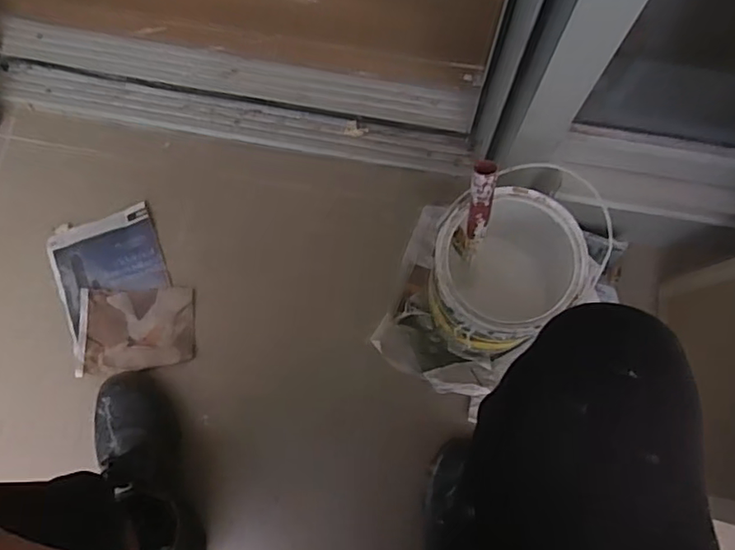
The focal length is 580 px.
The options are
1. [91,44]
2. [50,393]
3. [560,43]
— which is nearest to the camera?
[560,43]

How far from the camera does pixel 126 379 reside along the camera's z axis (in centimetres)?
76.8

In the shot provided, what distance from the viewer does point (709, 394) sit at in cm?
74.6

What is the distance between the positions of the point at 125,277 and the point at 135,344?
0.344 ft

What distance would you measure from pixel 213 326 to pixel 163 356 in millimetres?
82

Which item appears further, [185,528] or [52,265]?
[52,265]

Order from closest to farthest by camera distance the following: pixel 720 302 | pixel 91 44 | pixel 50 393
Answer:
pixel 720 302 → pixel 50 393 → pixel 91 44

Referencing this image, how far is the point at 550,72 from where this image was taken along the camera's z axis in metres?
0.56

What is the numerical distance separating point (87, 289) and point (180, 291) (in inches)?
5.31

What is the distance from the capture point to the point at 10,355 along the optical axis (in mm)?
850

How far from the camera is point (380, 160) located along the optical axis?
2.975 ft

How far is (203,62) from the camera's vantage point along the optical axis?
90.7 cm

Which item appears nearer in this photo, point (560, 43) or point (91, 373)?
point (560, 43)

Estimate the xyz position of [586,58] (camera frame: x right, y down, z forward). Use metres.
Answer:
(0.198, -0.195, 0.528)

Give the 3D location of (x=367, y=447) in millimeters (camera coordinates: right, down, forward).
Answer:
(1, 263, 866)

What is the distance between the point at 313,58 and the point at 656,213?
55.1cm

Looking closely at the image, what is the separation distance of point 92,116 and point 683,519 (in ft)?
3.14

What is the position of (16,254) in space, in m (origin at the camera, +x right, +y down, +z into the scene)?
(-0.524, -0.030, 0.885)

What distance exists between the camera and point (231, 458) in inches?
32.06

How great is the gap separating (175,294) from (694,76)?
2.785 feet

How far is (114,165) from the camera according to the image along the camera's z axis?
90.5cm

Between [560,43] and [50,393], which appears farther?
[50,393]

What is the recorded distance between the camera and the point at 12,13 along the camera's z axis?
3.114 feet
